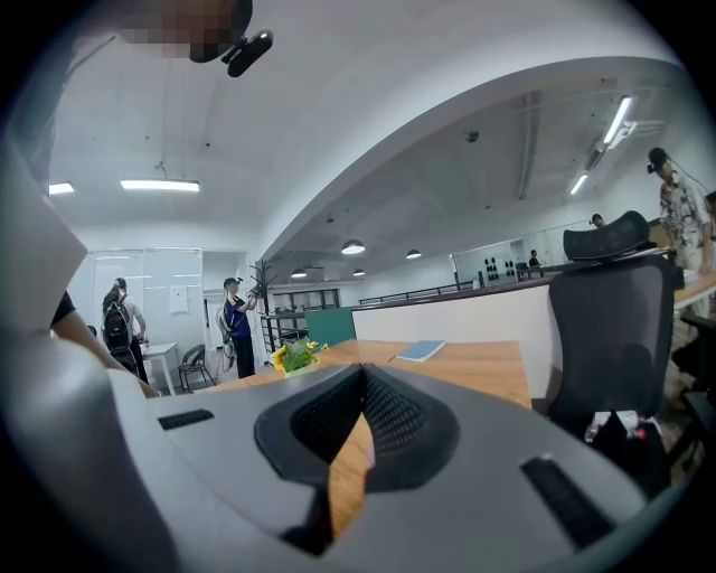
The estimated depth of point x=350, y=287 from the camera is 531 cm.
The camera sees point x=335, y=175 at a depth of 137 cm.
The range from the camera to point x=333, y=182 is 142 cm.
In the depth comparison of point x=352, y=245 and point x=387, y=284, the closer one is point x=352, y=245.
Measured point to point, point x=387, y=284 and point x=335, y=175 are 405 cm apart.
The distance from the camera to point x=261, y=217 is 312 cm.
